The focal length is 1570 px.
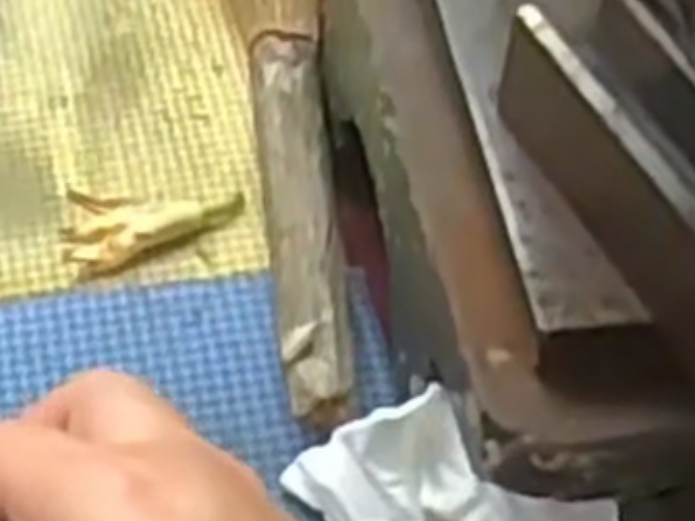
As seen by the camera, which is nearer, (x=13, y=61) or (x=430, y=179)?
(x=430, y=179)

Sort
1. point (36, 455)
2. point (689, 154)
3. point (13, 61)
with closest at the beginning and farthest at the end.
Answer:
point (36, 455)
point (689, 154)
point (13, 61)

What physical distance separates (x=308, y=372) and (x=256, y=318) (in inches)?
1.38

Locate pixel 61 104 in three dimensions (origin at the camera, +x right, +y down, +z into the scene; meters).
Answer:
(-0.080, -0.044, 0.437)

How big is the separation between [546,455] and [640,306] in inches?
1.33

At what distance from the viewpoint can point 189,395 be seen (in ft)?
1.25

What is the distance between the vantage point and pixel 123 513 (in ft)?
0.86

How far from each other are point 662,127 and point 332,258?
0.10 meters

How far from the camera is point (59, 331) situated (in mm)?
389

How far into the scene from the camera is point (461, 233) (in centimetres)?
32.9

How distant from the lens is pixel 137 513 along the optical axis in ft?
0.86

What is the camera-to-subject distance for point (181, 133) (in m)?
0.43

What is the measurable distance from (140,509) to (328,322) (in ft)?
0.37

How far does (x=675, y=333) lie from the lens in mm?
304

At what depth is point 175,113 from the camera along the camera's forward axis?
1.437 feet

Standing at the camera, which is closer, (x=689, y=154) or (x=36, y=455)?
(x=36, y=455)

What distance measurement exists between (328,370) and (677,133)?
98mm

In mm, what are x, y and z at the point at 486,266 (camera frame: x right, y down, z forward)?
(28, 1, 323)

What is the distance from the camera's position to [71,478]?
0.886 feet

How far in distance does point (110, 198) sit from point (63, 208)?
0.042 feet

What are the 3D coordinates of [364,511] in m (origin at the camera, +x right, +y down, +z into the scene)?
(0.003, 0.054, 0.343)

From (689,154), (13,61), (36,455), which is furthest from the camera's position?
(13,61)
